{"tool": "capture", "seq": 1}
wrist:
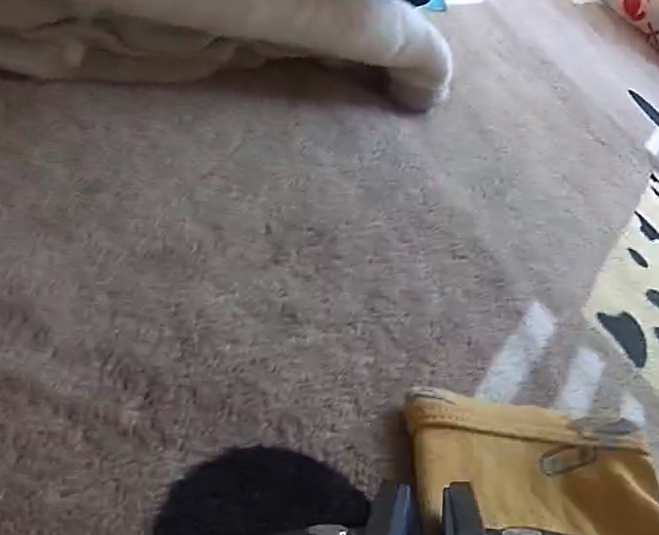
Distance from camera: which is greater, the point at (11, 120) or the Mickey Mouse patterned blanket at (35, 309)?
the point at (11, 120)
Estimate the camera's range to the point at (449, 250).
about 247 millimeters
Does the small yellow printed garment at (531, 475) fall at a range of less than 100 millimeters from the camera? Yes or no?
no
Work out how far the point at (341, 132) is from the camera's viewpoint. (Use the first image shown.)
about 265 millimeters
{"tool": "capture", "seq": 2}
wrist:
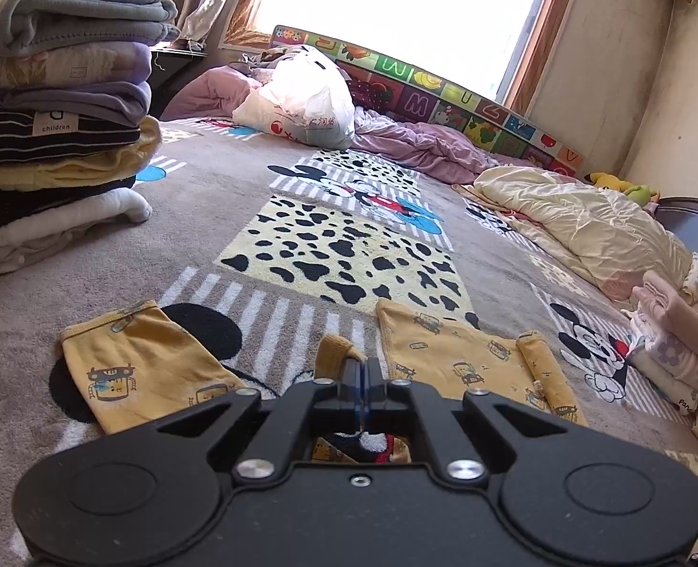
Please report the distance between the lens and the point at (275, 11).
about 1329 millimeters
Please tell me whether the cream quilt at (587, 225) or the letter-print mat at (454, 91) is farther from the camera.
the letter-print mat
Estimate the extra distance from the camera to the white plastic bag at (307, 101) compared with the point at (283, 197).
about 351 millimeters
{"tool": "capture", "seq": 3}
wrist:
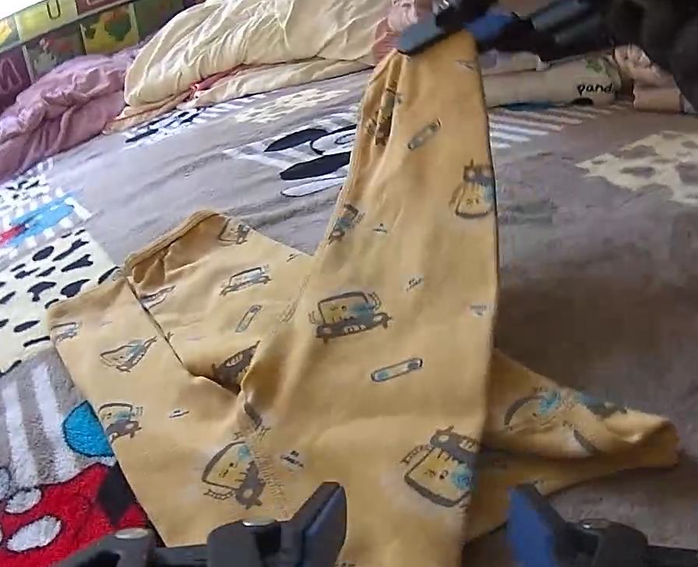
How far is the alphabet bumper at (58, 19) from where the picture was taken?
about 1400 millimeters
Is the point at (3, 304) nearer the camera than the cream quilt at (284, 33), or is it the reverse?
the point at (3, 304)
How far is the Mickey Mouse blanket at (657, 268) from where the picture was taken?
about 263 millimeters
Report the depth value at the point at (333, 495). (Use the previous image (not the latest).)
about 54 millimeters
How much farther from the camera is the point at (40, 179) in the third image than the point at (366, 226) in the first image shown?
702 millimeters
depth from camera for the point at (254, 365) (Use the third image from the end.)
about 169 millimeters
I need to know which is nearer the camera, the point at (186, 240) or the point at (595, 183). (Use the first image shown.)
the point at (186, 240)
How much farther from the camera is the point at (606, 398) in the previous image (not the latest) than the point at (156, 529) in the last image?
172 millimeters
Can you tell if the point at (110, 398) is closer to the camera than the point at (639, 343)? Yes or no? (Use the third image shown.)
no
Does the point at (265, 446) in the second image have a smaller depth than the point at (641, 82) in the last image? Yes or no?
yes
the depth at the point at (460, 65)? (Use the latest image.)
about 259 millimeters
